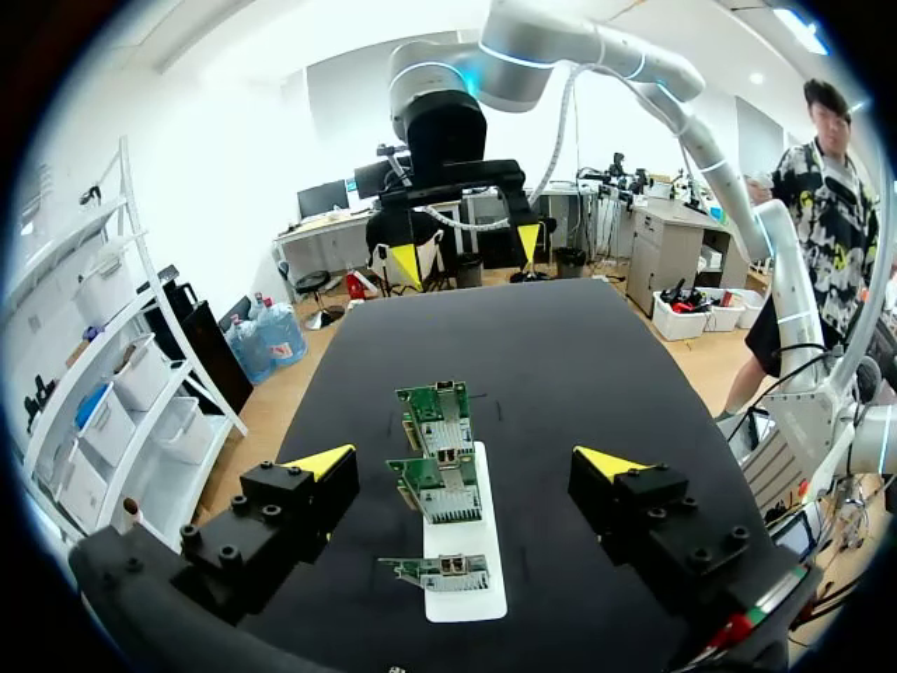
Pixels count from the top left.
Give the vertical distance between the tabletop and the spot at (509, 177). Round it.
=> 31 centimetres
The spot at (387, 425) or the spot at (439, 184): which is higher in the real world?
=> the spot at (439, 184)
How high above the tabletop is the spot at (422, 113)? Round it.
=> 37 centimetres
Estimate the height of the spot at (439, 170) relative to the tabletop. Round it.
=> 32 centimetres
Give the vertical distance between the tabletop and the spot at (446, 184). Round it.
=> 31 centimetres
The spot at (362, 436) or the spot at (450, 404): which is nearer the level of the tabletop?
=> the spot at (362, 436)
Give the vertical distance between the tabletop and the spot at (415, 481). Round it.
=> 12 centimetres
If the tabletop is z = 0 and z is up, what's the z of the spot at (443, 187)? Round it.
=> 31 centimetres
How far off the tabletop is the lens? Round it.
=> 33 centimetres
